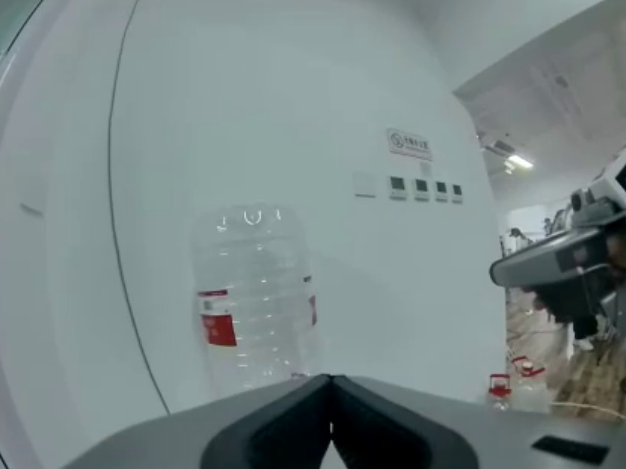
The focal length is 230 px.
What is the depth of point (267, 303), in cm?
39.0
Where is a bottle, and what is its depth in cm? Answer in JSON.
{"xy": [257, 297], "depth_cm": 38.3}
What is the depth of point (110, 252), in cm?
46.0
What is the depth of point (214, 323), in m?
0.38
